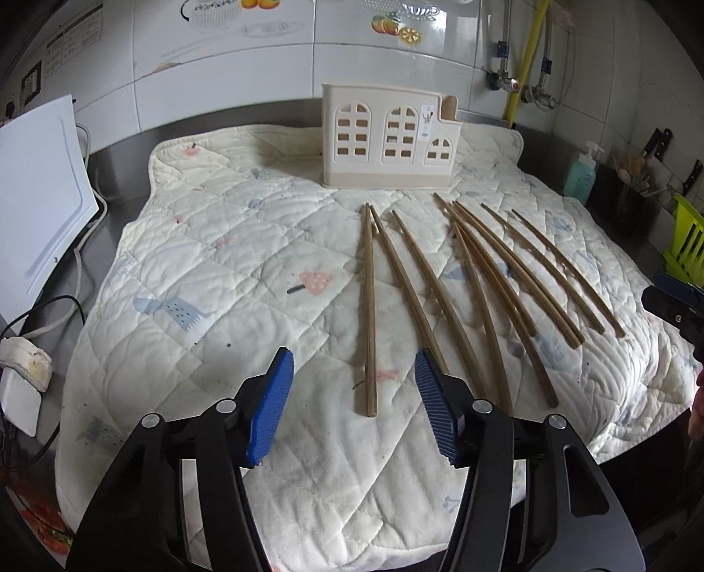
What is the depth value of the spot at (487, 321)? A rough figure will do. Approximately 191mm.
please estimate depth for the spot at (474, 416)
A rough figure will do. Approximately 70mm.
Estimate depth: the spot at (249, 82). A rough figure will do. Approximately 341mm.
Would the spot at (220, 375) be more than 66mm from the camera in this shot? Answer yes or no. Yes.
Estimate depth: the spot at (355, 322). A rough figure will do. Approximately 189mm.
Does the spot at (313, 86) or the spot at (382, 312) sit farther from the camera? The spot at (313, 86).
